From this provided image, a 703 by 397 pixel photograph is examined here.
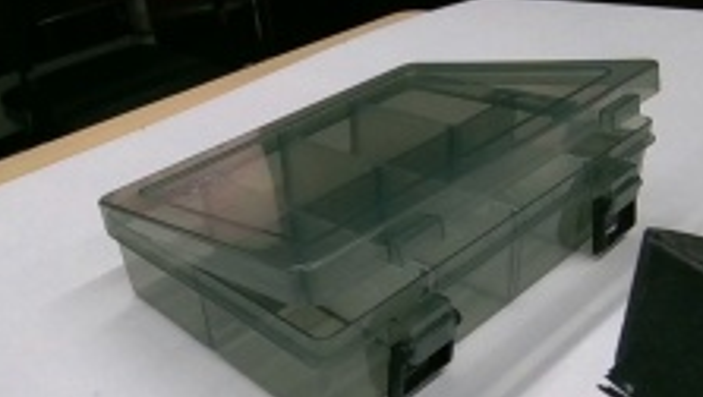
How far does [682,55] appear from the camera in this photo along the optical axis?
1.668 feet

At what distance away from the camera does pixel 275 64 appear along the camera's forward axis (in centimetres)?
65.2

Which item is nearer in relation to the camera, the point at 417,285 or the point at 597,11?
the point at 417,285

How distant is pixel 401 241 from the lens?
0.661 feet

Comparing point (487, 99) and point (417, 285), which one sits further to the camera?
point (487, 99)

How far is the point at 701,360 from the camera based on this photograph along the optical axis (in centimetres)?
7.3

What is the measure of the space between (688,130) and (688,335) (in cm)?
36.0

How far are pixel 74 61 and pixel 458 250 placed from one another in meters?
1.471

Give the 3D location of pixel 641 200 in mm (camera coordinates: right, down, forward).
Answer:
(129, 2, 337)

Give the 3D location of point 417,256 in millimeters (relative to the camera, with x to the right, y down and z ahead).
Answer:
(19, 17, 207)

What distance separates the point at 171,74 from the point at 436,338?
1223 mm

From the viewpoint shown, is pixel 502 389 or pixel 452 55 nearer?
pixel 502 389

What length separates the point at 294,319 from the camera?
7.77 inches

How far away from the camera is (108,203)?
27.1 centimetres

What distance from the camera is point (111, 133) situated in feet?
1.737

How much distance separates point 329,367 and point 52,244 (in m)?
0.207

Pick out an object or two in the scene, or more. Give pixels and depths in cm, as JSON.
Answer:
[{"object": "box", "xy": [389, 228], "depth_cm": 20.3}]

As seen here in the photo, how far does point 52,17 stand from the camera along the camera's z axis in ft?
3.553
